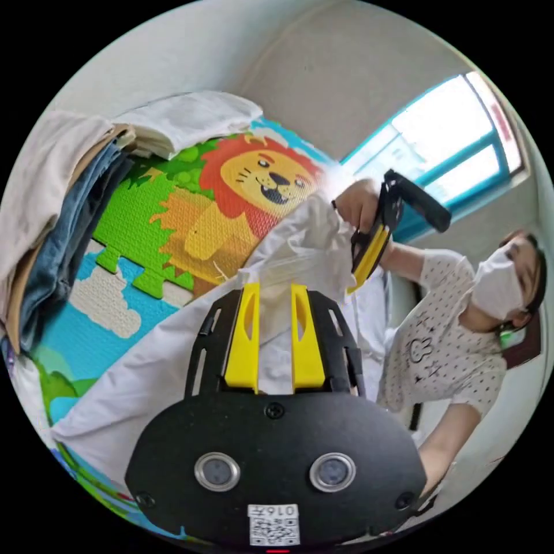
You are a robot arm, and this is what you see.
Between the point at 309,425 and the point at 147,345, the greater distance from the camera belongs to the point at 147,345.
Of the point at 348,167 and the point at 205,284, the one with the larger depth is the point at 348,167.
From the look of it, the point at 347,158 is 1466 mm from the camera.
